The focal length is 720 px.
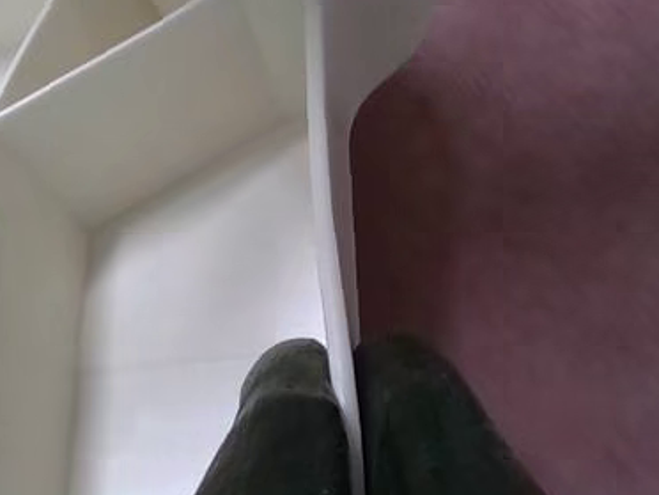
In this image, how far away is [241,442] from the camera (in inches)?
2.72

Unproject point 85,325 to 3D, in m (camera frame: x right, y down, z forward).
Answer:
(-0.054, 0.017, 0.158)

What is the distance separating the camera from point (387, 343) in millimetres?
86

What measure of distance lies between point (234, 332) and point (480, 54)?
96mm

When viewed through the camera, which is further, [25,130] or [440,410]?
[25,130]

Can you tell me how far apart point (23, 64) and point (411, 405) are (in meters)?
0.119

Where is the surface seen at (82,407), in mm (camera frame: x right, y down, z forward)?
(-52, 34, 149)

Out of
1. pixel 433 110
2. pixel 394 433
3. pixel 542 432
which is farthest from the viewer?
pixel 433 110

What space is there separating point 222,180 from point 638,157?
0.092m

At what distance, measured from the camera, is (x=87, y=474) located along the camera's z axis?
0.140 meters

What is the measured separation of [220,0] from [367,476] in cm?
9.2

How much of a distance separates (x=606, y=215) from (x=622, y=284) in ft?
0.055

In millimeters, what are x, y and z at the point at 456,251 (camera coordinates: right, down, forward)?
(28, 1, 161)

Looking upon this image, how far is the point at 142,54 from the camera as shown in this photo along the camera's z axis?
0.137m

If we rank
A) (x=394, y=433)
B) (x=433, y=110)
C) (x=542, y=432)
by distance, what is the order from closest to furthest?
(x=394, y=433) < (x=542, y=432) < (x=433, y=110)

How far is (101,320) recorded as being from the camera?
158 mm

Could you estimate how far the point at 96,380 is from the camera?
151mm

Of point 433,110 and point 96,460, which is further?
point 433,110

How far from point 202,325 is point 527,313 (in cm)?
6.7

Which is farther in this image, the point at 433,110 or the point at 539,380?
the point at 433,110

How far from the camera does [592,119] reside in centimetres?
17.2

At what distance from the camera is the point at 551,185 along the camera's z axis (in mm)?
165

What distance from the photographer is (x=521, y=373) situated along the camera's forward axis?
0.473 feet
